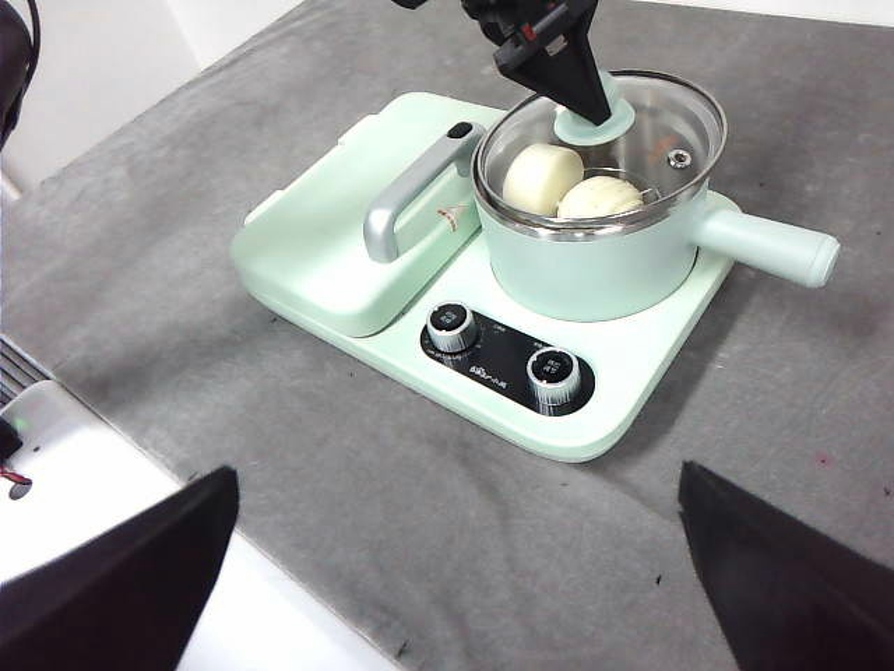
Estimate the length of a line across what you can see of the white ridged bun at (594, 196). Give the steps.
Actual size ≈ 5.3 cm
Edges: (562, 198), (642, 195)
Apparent size = √((642 − 562)² + (198 − 195)²) = 80 px
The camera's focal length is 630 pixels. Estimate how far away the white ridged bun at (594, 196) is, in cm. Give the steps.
Depth = focal length × actual size ÷ apparent size = 630 × 5.3 ÷ 80 = 41.7 cm
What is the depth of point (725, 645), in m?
0.351
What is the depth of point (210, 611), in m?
0.421
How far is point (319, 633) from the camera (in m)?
0.398
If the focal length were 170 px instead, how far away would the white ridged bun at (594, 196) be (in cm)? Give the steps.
Depth = focal length × actual size ÷ apparent size = 170 × 5.3 ÷ 80 = 11.3 cm
